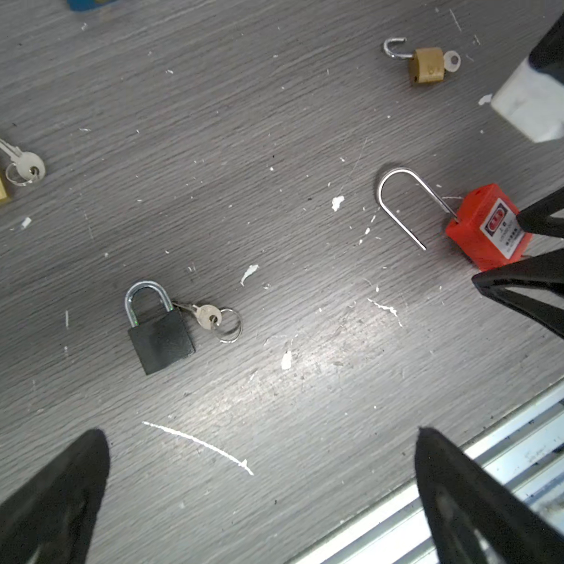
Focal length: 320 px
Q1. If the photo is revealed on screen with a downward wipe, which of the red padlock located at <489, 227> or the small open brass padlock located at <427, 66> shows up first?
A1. The small open brass padlock.

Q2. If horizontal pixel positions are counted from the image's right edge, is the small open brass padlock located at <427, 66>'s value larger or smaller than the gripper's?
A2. Smaller.

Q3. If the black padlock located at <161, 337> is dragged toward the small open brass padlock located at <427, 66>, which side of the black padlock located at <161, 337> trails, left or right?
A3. Left.

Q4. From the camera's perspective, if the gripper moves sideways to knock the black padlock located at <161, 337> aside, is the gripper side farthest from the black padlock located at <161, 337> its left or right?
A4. Right.

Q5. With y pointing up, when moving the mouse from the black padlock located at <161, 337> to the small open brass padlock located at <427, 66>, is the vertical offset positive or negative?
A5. Positive.

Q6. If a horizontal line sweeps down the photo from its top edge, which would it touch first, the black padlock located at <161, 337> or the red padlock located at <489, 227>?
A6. The red padlock.

